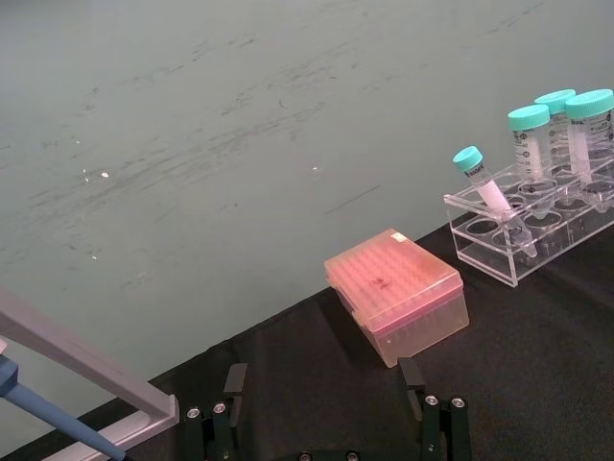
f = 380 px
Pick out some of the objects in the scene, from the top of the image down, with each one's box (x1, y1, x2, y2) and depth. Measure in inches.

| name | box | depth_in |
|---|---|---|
| clear acrylic tube rack | [444, 158, 614, 286] | 13.7 |
| pink pipette tip box | [325, 230, 469, 367] | 11.6 |
| white plastic stand | [0, 287, 179, 461] | 10.2 |

